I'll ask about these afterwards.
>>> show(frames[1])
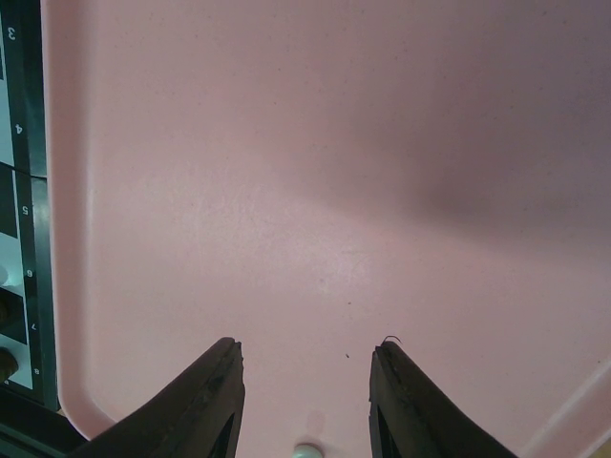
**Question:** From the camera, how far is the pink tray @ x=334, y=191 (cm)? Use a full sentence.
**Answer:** The pink tray @ x=334, y=191 lies at roughly 12.8 centimetres from the camera.

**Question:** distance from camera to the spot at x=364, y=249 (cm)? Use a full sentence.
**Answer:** In this image, the depth of the spot at x=364, y=249 is roughly 13.4 centimetres.

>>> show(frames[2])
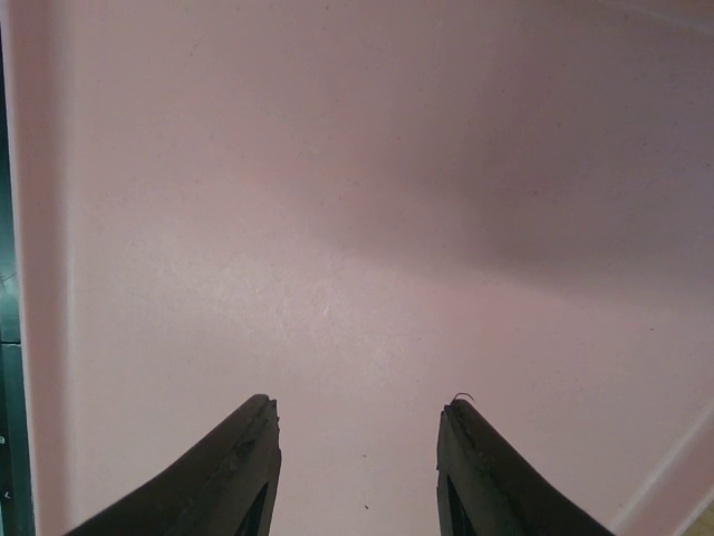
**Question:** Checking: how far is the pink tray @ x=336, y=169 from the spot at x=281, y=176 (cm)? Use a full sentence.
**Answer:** The direct distance between the pink tray @ x=336, y=169 and the spot at x=281, y=176 works out to 1.6 centimetres.

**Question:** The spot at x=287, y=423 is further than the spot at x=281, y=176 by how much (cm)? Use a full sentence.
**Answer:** The depth gap between the spot at x=281, y=176 and the farther spot at x=287, y=423 is 3.5 centimetres.

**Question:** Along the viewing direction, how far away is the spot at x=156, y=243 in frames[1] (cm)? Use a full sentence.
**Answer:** The estimated depth of the spot at x=156, y=243 in frames[1] from the camera is 15.5 centimetres.

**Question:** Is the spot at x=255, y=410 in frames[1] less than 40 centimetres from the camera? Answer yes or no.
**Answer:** yes

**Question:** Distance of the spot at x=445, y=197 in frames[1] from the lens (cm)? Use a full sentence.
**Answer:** The estimated depth of the spot at x=445, y=197 in frames[1] from the camera is 12.0 centimetres.

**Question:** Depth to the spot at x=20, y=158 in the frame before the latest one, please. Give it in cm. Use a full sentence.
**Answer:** The depth at the spot at x=20, y=158 in the frame before the latest one is 13.8 centimetres.

